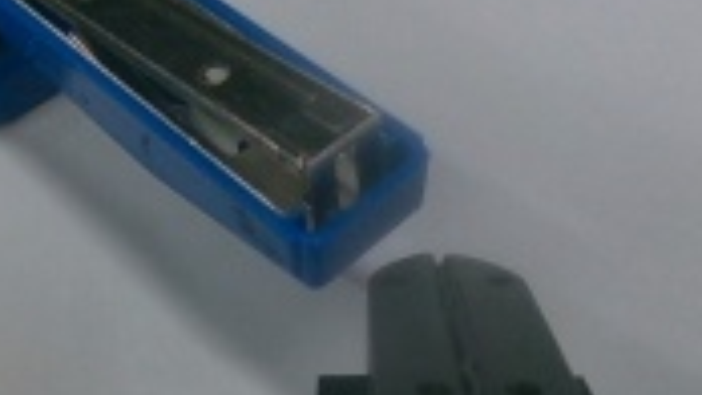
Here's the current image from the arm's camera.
Which is closest to the camera between the point at x=486, y=54 and the point at x=110, y=211?
Options: the point at x=110, y=211 | the point at x=486, y=54
the point at x=110, y=211
What depth does the camera see the point at x=510, y=90 at?
Options: 4.1 inches | 7.0 inches
7.0 inches
Of the point at x=110, y=167 and the point at x=58, y=348, which is a longer way from the camera?
Options: the point at x=58, y=348 | the point at x=110, y=167
the point at x=110, y=167
Distance from the point at x=34, y=324 to the point at x=486, y=54?
Options: 4.0 inches | 2.1 inches | 7.6 inches
4.0 inches
